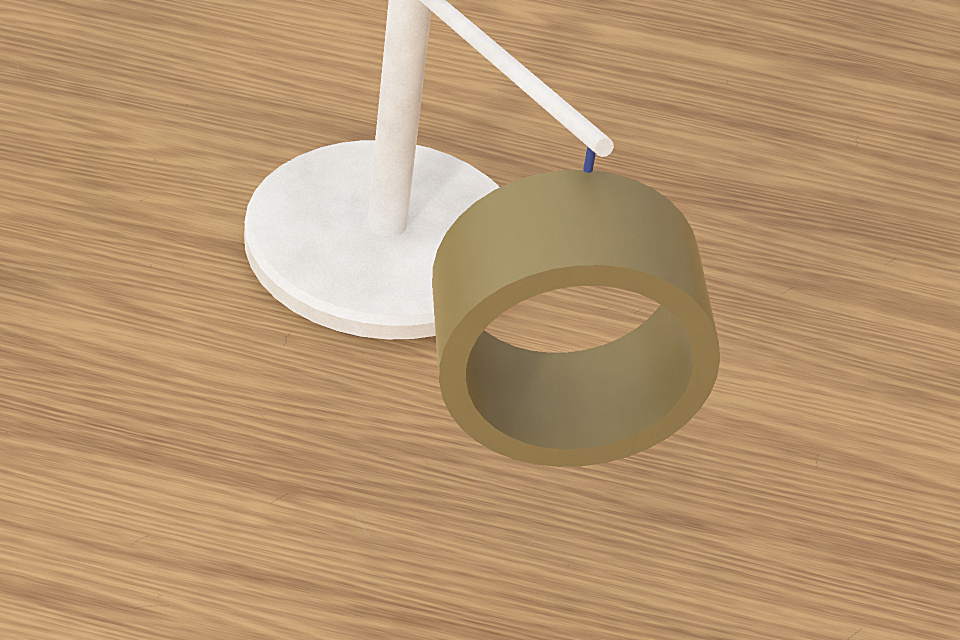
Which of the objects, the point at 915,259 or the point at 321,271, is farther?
the point at 915,259

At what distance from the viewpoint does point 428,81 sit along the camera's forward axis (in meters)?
1.008

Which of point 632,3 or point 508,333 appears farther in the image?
point 632,3

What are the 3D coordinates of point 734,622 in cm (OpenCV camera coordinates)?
(9.7, 11.5, 77.6)

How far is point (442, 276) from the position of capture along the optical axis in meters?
0.689

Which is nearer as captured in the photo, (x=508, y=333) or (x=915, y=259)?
(x=508, y=333)

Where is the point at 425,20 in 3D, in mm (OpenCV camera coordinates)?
(-22, -120, 823)

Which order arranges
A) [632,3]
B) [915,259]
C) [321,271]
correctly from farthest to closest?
[632,3] → [915,259] → [321,271]

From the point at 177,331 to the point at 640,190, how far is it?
0.255m

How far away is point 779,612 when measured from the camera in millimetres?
782

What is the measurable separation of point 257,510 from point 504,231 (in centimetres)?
18.5

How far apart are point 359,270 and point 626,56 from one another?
0.235 metres

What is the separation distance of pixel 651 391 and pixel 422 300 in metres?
0.183

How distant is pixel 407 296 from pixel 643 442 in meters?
0.193

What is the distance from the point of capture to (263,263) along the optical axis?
87.7cm

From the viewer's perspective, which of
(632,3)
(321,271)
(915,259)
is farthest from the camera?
(632,3)

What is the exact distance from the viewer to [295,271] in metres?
0.873

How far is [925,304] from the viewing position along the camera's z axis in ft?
3.035

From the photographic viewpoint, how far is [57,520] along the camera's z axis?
2.547 feet

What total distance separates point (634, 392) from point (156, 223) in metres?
0.284

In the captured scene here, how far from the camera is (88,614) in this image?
74.5cm

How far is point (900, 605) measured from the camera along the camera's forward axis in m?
0.792

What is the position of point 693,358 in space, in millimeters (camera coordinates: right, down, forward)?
(71, 13, 679)
